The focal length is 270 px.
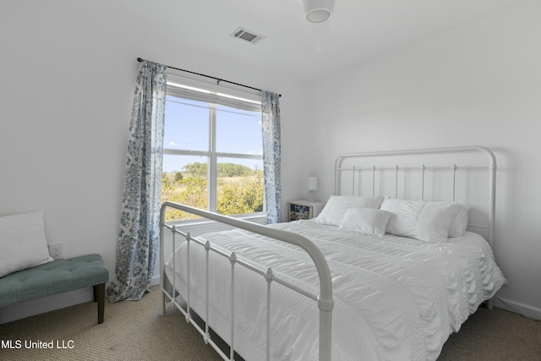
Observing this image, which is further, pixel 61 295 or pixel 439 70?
pixel 439 70

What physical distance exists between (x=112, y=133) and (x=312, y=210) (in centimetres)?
240

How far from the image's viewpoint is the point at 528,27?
221cm

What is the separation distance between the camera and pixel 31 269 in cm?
196

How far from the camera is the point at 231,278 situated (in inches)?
56.1

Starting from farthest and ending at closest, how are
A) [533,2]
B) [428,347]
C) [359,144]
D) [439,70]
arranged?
[359,144] → [439,70] → [533,2] → [428,347]

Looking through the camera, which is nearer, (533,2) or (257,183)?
(533,2)

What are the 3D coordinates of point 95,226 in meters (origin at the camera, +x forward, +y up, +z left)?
(2.44, -0.41, 1.58)

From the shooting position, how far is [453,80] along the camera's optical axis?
2.61 meters

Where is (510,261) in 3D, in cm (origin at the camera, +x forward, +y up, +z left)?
(230, -69, -203)

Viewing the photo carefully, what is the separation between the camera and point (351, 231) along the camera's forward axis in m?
2.50

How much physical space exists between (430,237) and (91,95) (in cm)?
312

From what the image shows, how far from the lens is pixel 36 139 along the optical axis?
7.14 feet

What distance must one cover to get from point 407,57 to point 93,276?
3.57m

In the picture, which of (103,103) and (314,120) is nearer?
(103,103)

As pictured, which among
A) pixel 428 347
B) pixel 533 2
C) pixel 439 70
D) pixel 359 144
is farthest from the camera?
pixel 359 144

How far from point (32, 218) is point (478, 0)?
3.89 meters

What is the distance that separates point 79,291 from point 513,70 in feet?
13.7

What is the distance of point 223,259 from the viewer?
5.32ft

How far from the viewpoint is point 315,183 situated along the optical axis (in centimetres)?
371

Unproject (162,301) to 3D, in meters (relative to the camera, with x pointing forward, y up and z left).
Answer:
(2.16, -0.96, 0.86)

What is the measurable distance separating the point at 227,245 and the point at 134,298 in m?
1.27

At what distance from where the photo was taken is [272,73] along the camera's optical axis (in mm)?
3674
